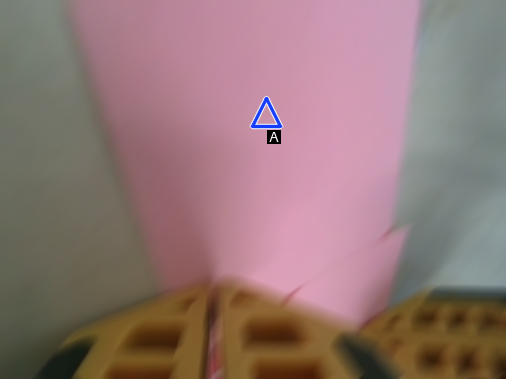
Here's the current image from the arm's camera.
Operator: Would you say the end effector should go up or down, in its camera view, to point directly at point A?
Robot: up
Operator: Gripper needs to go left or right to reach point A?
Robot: right
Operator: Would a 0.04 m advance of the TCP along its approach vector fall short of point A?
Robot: no
